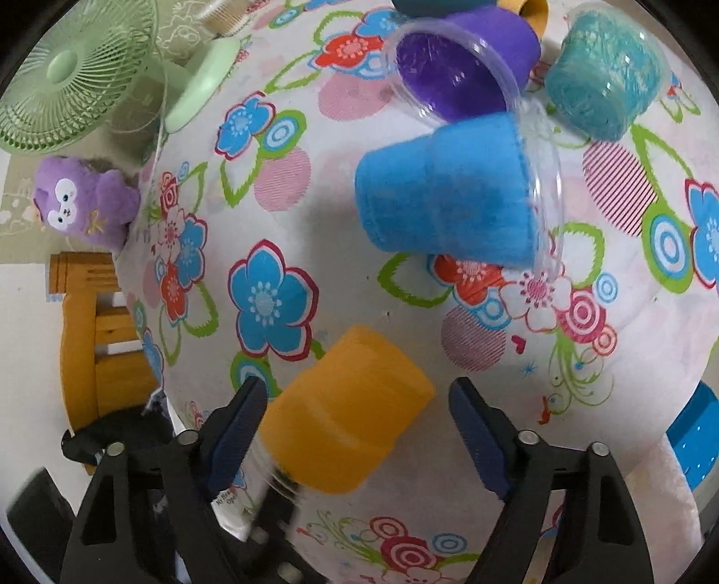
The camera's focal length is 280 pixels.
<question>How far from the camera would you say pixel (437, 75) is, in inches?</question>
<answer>About 4.5 inches</answer>
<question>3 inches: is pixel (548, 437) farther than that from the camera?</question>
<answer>Yes</answer>
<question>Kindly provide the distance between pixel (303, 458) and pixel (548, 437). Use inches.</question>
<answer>About 5.4 inches</answer>
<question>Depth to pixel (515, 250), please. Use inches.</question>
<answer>About 3.3 inches</answer>
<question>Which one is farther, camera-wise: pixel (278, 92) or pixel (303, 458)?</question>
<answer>Pixel (278, 92)</answer>
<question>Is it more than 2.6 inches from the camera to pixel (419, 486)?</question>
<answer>Yes</answer>
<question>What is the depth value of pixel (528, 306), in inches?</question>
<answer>About 5.0 inches</answer>
